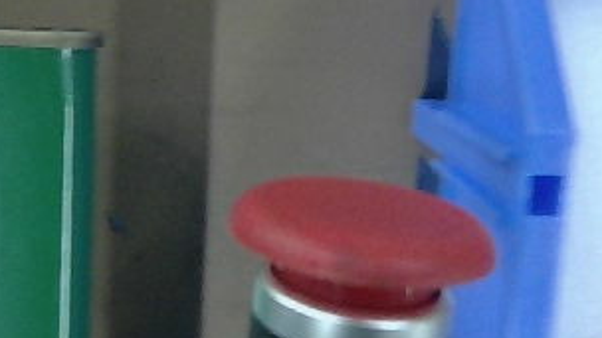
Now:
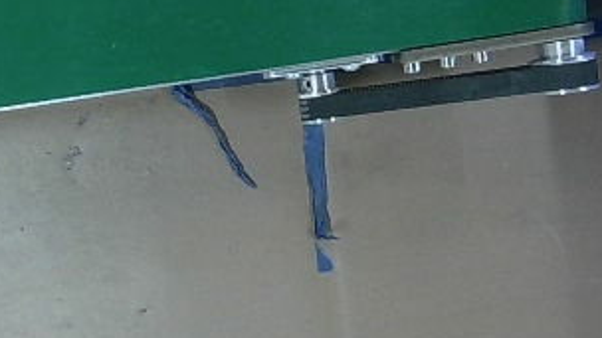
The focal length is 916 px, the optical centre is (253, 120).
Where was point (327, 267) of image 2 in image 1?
out of view
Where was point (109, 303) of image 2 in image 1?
out of view
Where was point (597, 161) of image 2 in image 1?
out of view
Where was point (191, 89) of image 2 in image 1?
out of view
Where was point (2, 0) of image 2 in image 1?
out of view
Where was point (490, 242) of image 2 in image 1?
out of view
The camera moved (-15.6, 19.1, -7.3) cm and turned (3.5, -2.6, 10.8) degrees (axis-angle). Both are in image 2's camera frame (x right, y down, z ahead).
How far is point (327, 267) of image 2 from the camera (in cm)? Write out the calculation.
Match in image 1: out of view, so can't triangulate
Depth ≈ 45.2 cm
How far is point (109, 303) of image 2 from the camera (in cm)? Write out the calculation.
Match in image 1: out of view, so can't triangulate
Depth ≈ 45.3 cm
